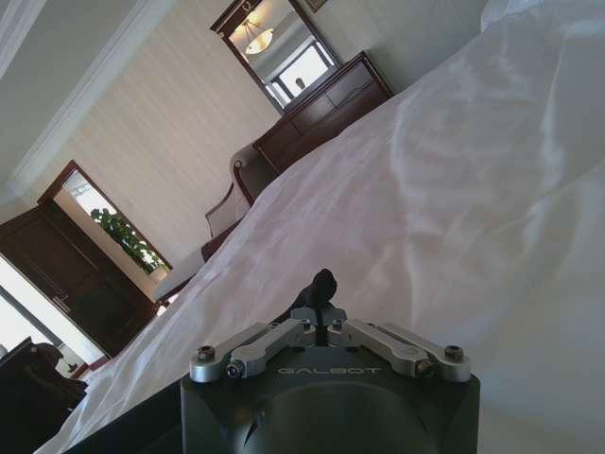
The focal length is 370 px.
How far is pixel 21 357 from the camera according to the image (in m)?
2.68

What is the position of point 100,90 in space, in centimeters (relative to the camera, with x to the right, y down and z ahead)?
(-200.6, -141.7, 372.2)

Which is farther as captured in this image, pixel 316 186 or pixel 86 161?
pixel 86 161

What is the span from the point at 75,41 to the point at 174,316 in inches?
131.29

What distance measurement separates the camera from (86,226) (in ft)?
15.88

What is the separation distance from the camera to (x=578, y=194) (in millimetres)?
227

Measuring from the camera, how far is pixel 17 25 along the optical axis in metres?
2.58

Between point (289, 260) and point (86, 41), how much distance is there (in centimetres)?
361.5

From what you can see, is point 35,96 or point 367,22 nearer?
point 367,22

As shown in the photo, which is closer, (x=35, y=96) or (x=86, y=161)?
(x=35, y=96)

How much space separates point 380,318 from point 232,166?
9.238 ft

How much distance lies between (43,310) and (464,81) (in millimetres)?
5059

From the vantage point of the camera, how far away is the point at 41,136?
3990 millimetres

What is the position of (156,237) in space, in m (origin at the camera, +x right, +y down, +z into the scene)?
(-1.704, 0.096, 4.430)

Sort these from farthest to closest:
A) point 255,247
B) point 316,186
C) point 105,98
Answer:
point 105,98 → point 316,186 → point 255,247

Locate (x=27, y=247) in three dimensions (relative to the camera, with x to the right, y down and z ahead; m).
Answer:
(-3.112, 0.200, 4.216)

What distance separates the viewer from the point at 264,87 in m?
3.31

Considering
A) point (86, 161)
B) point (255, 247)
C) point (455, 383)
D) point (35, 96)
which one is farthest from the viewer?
point (86, 161)

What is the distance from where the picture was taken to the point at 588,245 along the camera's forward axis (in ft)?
0.60

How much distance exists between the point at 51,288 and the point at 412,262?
490.4cm

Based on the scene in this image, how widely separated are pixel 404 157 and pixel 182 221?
3.98 m

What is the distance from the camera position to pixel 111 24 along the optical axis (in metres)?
3.20

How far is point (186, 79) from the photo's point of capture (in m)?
3.51
